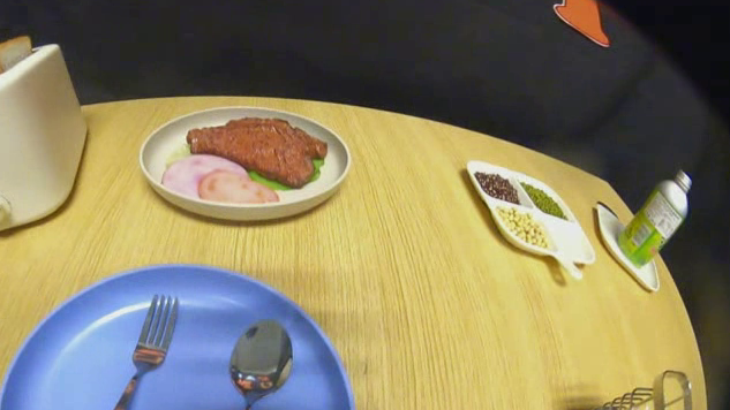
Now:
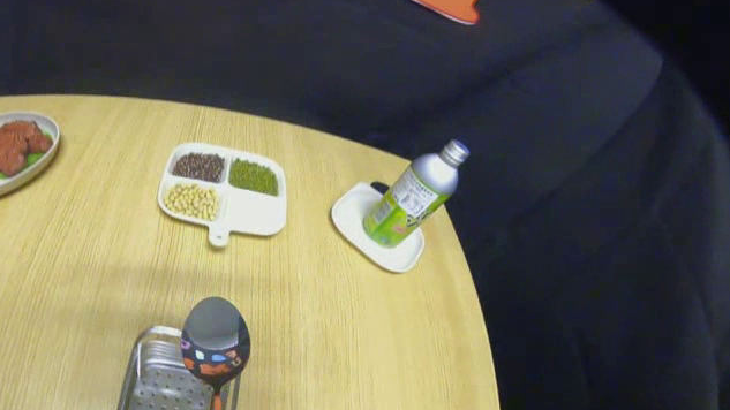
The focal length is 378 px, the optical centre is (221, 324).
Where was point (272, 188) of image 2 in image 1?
[560, 212]
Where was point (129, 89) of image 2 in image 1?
[342, 97]
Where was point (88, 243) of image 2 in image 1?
[458, 280]
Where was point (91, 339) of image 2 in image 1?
[516, 405]
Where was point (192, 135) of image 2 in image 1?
[453, 150]
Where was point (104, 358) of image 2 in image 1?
out of view
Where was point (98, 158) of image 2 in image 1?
[388, 172]
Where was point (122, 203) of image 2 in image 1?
[458, 228]
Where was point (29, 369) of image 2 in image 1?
out of view
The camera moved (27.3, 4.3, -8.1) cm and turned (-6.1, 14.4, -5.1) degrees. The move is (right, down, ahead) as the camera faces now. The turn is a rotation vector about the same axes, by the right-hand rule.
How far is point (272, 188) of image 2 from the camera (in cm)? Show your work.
Match in image 1: (560, 212)
Lens distortion: too large to triangulate
Depth by eye ≈ 44.7 cm
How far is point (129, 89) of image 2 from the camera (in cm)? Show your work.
Match in image 1: (342, 97)
Lens distortion: too large to triangulate
Depth by eye ≈ 53.8 cm
